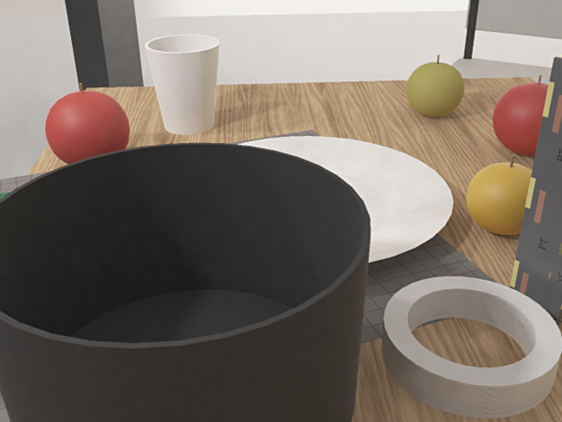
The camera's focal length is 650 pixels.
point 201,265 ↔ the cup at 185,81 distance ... 306 millimeters
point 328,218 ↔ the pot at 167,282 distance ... 138 millimeters
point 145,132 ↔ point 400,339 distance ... 459 millimeters
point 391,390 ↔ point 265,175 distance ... 152 millimeters
